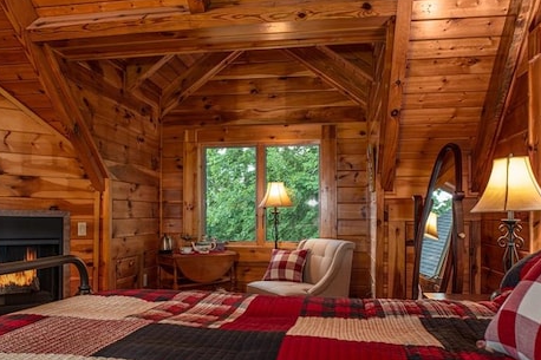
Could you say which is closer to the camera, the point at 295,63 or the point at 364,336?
the point at 364,336

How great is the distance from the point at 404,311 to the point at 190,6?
2.20m

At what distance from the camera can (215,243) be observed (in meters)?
4.21

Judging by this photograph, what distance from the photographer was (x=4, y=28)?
264 cm

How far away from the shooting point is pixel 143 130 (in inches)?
165

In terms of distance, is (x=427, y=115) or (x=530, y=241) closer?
(x=530, y=241)

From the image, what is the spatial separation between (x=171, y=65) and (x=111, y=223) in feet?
6.30

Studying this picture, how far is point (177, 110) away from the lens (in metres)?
4.60

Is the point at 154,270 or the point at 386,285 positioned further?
the point at 154,270

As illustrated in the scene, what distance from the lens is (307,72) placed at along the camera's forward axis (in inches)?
173

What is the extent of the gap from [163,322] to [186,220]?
10.8 feet

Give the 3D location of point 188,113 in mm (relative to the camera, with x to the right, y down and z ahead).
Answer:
(-969, -768, 4576)

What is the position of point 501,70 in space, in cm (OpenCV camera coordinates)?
(161, -76, 275)

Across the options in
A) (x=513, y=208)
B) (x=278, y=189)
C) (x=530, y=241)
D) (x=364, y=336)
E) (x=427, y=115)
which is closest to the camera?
(x=364, y=336)

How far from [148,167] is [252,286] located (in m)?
1.90

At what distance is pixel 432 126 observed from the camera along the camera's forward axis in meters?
3.22

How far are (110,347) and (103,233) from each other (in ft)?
8.55

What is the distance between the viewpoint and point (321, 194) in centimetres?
427

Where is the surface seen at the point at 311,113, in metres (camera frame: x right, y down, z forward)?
(0.46, -0.73, 4.36)

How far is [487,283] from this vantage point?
309 centimetres

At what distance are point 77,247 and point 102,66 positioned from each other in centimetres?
167

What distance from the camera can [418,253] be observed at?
106 inches

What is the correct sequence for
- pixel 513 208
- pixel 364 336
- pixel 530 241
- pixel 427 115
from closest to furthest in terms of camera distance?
1. pixel 364 336
2. pixel 513 208
3. pixel 530 241
4. pixel 427 115
